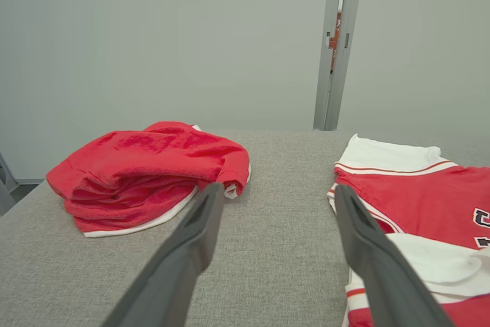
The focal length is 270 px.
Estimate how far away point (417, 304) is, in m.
0.060
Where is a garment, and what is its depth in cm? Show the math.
Position in the image: (130, 178)
Opposite edges: (64, 203), (235, 143)
Size in the image = √((235 - 64)² + (203 - 143)²) = 181 px
True size ≈ 18.6 cm
Depth = focal length × true size / size in the image = 270 × 18.6 / 181 = 27.7 cm
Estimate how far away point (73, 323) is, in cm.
18.6
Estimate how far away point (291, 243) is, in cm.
24.5
